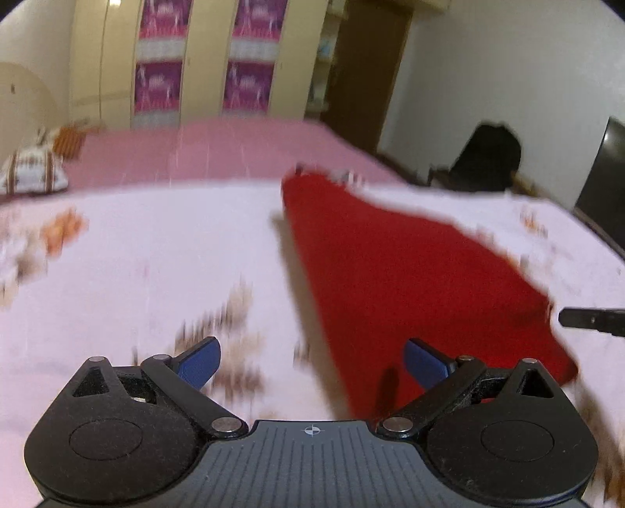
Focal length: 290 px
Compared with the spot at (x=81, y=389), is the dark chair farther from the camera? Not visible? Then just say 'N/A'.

yes

